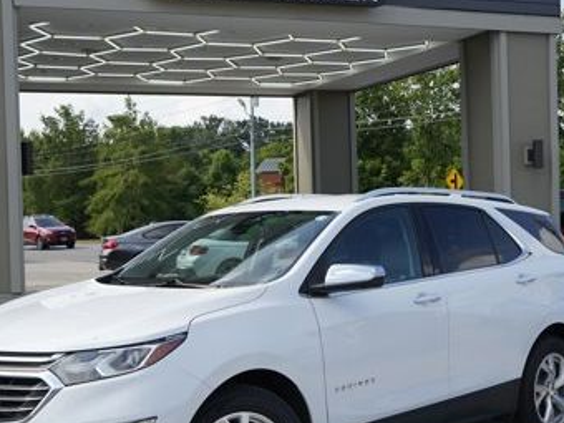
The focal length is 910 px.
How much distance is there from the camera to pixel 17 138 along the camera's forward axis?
9.44 meters

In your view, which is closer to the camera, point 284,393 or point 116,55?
point 284,393

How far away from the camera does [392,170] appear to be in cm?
3777

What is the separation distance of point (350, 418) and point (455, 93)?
3258cm

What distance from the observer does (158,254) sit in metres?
6.00

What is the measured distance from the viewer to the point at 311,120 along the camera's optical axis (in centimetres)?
1840

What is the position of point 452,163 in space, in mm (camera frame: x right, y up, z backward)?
(6453, 1824, -34910)

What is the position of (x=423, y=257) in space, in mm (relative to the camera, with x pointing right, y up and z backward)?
(896, -294, -5798)

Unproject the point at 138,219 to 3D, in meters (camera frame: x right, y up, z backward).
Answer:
(-9.20, -0.53, -58.34)

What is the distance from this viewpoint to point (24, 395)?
4.33 meters

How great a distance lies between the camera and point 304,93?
18.6 m

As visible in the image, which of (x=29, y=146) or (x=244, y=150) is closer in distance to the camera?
(x=29, y=146)

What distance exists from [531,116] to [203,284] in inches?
328

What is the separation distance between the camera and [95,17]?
34.7ft

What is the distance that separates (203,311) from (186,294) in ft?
1.08

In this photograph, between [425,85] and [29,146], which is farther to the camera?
[425,85]

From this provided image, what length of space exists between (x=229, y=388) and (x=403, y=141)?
33316 millimetres

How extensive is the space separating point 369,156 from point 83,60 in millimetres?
24241

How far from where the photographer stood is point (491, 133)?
12352mm

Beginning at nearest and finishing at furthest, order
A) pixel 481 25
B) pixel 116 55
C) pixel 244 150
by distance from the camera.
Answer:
1. pixel 481 25
2. pixel 116 55
3. pixel 244 150

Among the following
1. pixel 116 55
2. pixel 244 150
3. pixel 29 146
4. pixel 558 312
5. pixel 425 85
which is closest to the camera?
pixel 558 312

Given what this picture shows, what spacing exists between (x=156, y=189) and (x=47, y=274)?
34.4 metres

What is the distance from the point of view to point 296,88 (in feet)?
60.5
